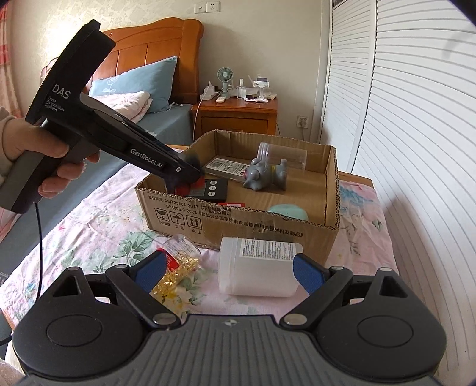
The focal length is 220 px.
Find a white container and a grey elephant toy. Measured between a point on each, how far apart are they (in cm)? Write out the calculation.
White container: pixel (252, 267), depth ≈ 20.1 cm
Grey elephant toy: pixel (260, 175), depth ≈ 35.1 cm
Gap in the image plane ≈ 10.9 cm
Depth gap = 35.1 − 20.1 = 15.0 cm
Straight-line distance = √(gap in the image plane² + depth gap²) = √(10.9² + 15.0²) = 18.5 cm
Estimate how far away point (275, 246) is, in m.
0.214
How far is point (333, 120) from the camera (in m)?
1.104
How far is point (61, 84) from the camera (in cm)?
10.1
